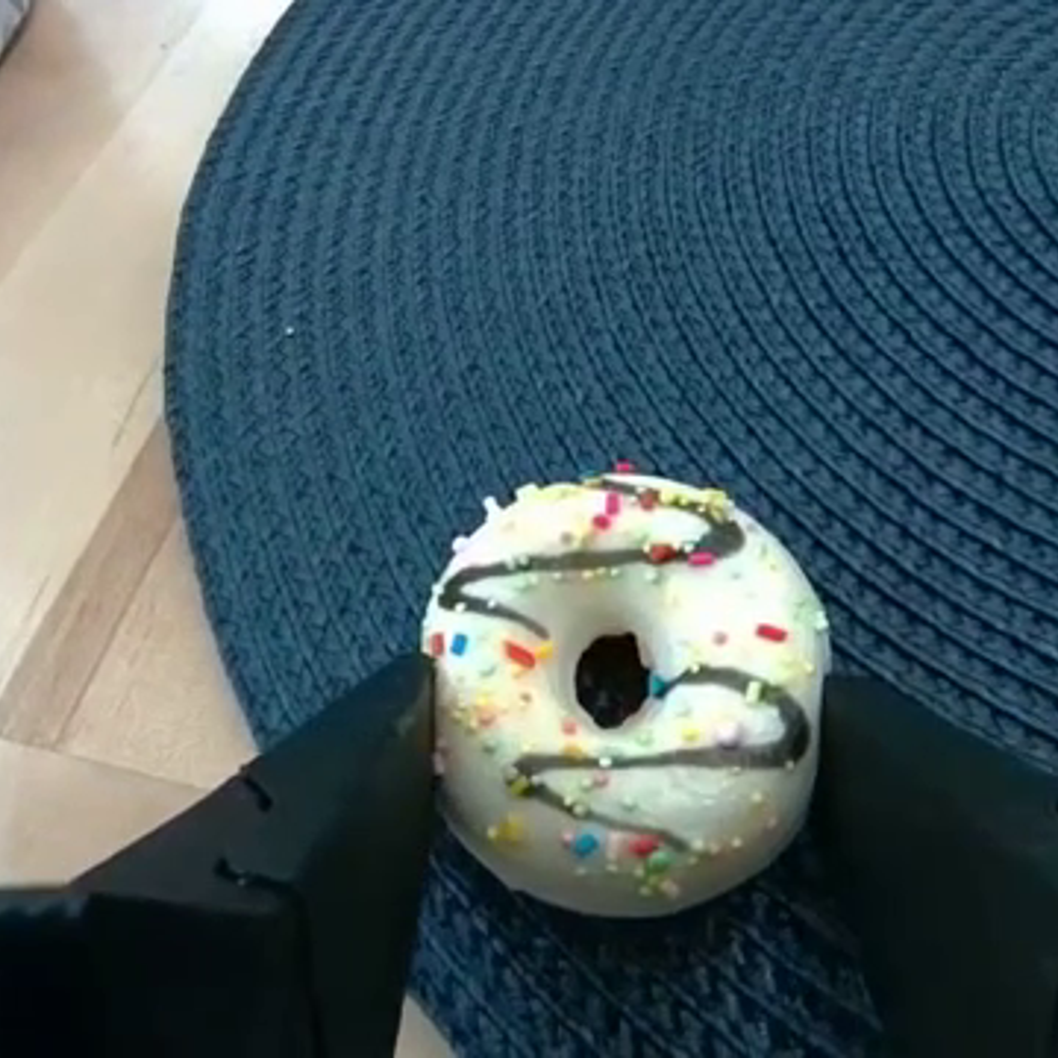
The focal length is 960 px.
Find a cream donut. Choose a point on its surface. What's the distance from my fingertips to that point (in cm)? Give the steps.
Where the fingertips would meet: at (630, 705), depth ≈ 11.0 cm
Cream donut: at (624, 821), depth ≈ 9.3 cm
Ahead = object depth − fingertip depth = 9.3 − 11.0 = -1.7 cm
Right of the fingertips ≈ -0.2 cm
Down from the fingertips ≈ 0.8 cm
Distance = √(ahead² + right² + down²) = √((-1.7)² + (-0.2)² + 0.8²) = 1.9 cm
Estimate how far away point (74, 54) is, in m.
0.214
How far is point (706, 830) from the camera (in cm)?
9.2
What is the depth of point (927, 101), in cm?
18.1
